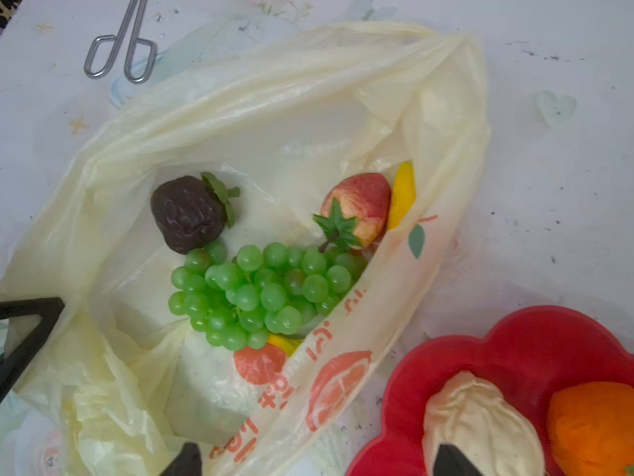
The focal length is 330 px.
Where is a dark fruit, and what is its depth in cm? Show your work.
Pixel: (187, 214)
Edges: (158, 227), (216, 197)
Apparent size = √((216 - 158)² + (227 - 197)²) = 65 px
True size ≈ 5.0 cm
Depth = focal length · true size / apparent size = 330 · 5.0 / 65 = 25.4 cm
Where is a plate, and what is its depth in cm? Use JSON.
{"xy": [519, 332], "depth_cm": 22.1}
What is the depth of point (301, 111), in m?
0.198
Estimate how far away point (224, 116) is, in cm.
20.5
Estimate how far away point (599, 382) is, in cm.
21.0
